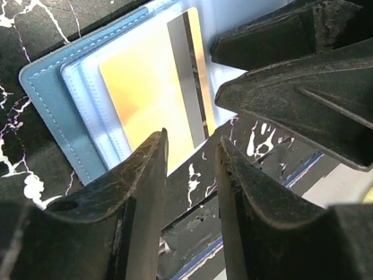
gripper tip distance to the gold-tan credit card at (142,92) (m)	0.03
the blue card holder at (48,87) separation from fingertips (m)	0.06
